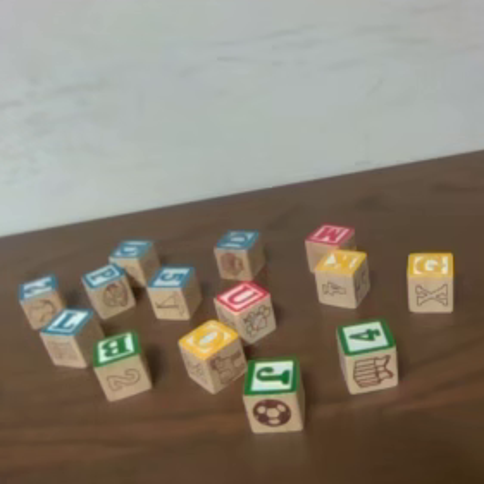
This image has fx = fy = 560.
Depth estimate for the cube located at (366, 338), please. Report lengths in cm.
33.1 cm
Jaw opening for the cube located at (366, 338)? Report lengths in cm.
3.3 cm
